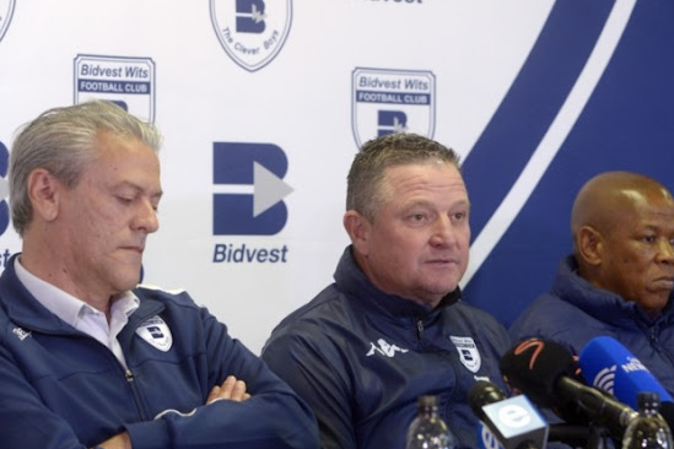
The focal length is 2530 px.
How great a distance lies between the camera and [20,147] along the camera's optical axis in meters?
6.05

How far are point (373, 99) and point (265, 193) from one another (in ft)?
1.93

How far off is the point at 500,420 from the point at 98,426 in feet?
5.50

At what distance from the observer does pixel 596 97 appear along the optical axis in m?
8.95

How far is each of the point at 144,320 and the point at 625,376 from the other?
1704 mm

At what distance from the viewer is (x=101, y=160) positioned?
5962 millimetres

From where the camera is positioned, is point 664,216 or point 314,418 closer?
point 314,418

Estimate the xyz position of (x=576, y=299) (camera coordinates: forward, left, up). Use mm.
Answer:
(8165, -774, -244)

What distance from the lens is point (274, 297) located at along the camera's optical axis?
7.86 m

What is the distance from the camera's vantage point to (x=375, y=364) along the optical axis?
6683mm

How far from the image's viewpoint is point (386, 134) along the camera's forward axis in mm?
8229

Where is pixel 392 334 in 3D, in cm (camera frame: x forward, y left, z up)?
(685, -15, -30)

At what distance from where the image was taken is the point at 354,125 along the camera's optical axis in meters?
8.14

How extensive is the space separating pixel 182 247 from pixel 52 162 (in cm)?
167

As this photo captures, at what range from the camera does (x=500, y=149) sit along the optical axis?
28.2 ft

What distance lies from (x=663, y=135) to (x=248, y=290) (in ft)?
6.97

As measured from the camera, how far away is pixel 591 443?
4.62m

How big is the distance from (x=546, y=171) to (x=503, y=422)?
4751 mm

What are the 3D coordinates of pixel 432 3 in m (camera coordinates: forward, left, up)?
(8.45, -0.32, 0.74)

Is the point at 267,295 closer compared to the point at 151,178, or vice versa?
the point at 151,178

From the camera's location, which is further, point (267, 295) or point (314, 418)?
point (267, 295)
